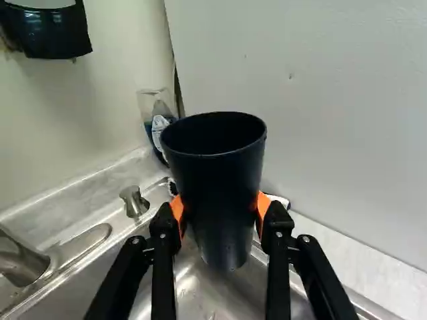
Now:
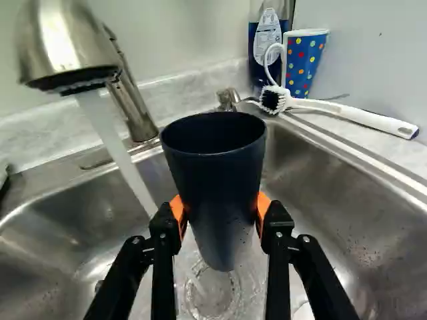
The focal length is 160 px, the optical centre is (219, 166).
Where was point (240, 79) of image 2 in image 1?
[149, 164]
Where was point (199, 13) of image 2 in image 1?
[87, 124]
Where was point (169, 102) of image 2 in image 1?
[66, 211]
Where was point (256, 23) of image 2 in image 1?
[150, 125]
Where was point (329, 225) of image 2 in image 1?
[251, 298]
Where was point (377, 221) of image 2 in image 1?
hidden
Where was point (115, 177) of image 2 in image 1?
out of view
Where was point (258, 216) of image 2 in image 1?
on the gripper
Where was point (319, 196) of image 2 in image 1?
[235, 274]
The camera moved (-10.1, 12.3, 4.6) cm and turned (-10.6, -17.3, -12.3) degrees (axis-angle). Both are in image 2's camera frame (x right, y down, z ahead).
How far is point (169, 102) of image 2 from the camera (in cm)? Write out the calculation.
Match in image 1: (66, 211)
Lens distortion: small
Without the rotation = (66, 211) rotated by (10.6, 17.3, 12.3) degrees = (139, 153)
Parallax in y = 153 − 102 = 51 px
Pixels from centre = 153 − 166 = -13 px
Depth = (focal length × move down − pixels from centre × move ahead) / parallax = (160 × 12.3 − (-13) × 4.6) / 51 = (1968 − (-59.8)) / 51 = 2027.8 / 51 = 39.8 cm
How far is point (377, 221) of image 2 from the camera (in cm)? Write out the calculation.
Match in image 1: hidden, so can't triangulate
Estimated depth ≈ 23.6 cm
